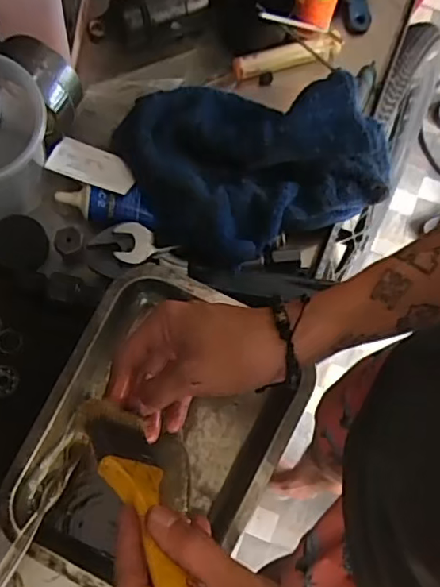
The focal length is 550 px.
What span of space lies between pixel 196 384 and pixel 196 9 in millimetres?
419

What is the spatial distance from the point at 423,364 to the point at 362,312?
109 millimetres

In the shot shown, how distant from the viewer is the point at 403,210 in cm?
165.6

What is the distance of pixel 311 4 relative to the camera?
1.967 feet

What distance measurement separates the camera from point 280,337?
0.348 metres

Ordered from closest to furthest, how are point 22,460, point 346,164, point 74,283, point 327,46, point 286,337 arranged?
point 286,337 → point 22,460 → point 74,283 → point 346,164 → point 327,46

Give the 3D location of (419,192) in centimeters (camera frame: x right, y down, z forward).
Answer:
(56.2, -27.8, 167.1)

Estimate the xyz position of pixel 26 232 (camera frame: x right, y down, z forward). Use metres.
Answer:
(-0.186, -0.058, 0.521)

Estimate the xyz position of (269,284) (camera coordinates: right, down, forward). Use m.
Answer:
(0.043, -0.006, 0.503)

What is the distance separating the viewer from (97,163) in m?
0.534

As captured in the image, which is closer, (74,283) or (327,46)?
(74,283)

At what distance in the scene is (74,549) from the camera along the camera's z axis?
1.378ft

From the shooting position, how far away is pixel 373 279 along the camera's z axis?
1.159 feet

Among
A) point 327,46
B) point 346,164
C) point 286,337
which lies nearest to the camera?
point 286,337

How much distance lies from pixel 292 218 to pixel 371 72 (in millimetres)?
202

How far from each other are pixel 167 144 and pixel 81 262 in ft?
0.450

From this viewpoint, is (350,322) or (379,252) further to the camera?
(379,252)

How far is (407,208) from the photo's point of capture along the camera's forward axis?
166.3 cm

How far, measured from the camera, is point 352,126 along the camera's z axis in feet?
1.796

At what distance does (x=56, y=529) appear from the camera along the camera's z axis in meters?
0.434

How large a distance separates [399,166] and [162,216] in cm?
102.9

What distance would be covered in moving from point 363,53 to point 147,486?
20.42 inches

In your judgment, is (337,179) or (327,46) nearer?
(337,179)
